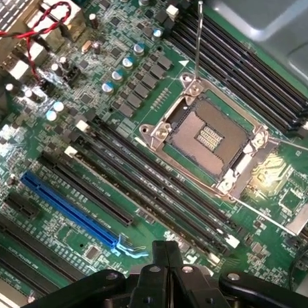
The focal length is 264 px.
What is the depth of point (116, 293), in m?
0.096
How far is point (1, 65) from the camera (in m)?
0.195
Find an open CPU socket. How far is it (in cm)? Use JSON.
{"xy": [210, 134], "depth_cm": 22.5}
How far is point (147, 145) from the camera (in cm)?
21.9
